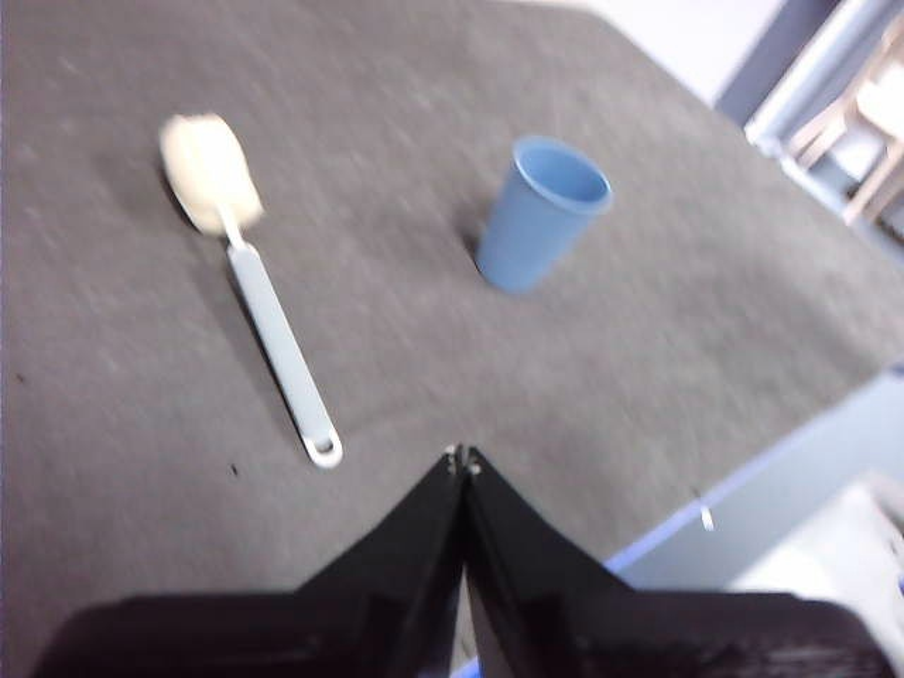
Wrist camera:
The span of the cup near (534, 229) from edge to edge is 65 mm.
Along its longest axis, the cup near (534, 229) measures 122 mm.
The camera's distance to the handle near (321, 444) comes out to 377 mm.
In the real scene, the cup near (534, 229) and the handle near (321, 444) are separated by 220 mm, point to point.
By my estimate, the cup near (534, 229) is 473 mm from the camera.
